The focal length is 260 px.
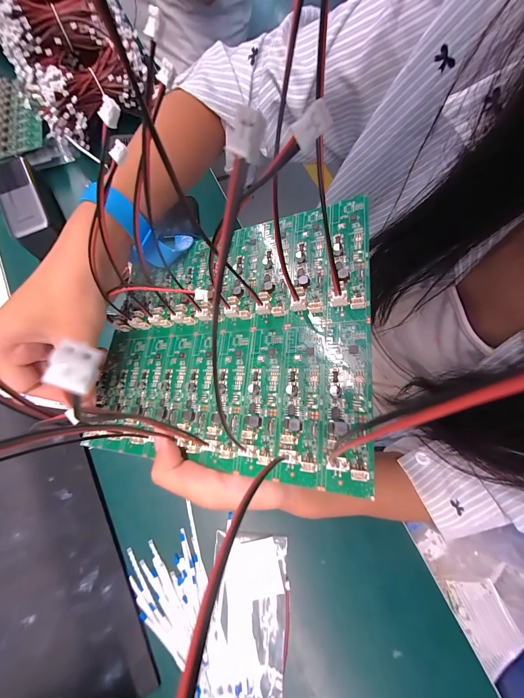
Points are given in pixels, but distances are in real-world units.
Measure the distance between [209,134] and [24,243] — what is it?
0.292 m

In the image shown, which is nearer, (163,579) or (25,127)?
(163,579)

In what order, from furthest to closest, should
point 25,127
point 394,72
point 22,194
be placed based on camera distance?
1. point 25,127
2. point 22,194
3. point 394,72

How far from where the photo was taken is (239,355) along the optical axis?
0.164m

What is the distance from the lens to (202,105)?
22.8 centimetres

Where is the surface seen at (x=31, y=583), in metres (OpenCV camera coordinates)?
(-0.249, 0.254, 0.258)

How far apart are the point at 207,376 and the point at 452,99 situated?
228 mm

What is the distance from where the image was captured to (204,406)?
0.161m

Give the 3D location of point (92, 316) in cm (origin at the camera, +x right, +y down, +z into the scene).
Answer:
(-10.8, -2.0, 16.0)

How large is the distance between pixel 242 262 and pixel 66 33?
1.649 feet

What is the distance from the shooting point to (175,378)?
17.7cm

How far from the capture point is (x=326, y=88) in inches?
8.36

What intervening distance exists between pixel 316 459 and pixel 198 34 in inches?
39.92

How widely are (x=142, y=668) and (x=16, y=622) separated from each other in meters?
0.142

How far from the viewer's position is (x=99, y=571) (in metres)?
0.267

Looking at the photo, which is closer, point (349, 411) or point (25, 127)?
point (349, 411)

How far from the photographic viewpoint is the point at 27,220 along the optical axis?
1.097 feet

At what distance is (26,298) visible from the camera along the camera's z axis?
0.151 meters

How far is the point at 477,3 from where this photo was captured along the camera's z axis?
15.9 centimetres

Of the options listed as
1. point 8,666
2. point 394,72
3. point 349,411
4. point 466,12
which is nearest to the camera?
point 349,411

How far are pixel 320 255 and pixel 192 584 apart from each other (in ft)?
1.146

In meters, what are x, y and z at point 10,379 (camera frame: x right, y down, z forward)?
(-0.157, 0.020, 0.153)

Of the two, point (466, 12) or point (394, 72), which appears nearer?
point (466, 12)
